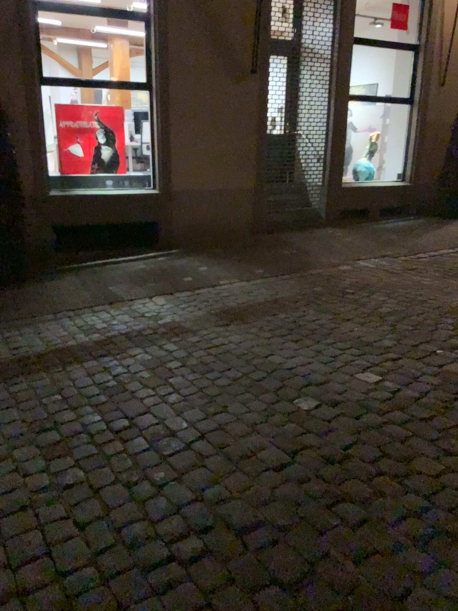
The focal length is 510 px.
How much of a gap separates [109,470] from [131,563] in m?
0.62

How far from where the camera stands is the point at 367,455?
2.36 m

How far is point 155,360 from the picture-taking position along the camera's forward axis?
3.71 metres

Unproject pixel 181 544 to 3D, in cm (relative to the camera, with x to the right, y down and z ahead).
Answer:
(-17, 91, 189)

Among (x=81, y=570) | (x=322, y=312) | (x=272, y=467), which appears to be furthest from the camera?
(x=322, y=312)

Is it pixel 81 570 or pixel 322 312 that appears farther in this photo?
pixel 322 312

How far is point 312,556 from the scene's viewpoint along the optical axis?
1.78m

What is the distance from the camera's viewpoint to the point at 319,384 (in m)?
3.17

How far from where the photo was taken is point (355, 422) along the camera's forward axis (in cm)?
267

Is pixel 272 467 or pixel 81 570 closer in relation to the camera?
pixel 81 570

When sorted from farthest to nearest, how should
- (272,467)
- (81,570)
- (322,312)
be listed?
1. (322,312)
2. (272,467)
3. (81,570)

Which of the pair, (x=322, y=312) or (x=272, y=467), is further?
(x=322, y=312)

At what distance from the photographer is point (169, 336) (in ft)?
13.7

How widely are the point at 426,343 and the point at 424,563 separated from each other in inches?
86.5

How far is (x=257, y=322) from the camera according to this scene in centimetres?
441

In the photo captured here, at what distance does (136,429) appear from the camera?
9.00ft

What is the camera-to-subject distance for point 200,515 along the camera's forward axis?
2033 millimetres

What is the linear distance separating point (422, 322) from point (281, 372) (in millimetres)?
1485

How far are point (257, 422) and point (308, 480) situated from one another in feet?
1.88

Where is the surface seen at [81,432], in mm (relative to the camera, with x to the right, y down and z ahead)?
(-799, 724, 2760)

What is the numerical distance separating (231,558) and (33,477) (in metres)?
1.10

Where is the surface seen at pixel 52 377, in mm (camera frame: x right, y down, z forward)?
(-1228, 547, 3551)

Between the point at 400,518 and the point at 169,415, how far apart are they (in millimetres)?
1379
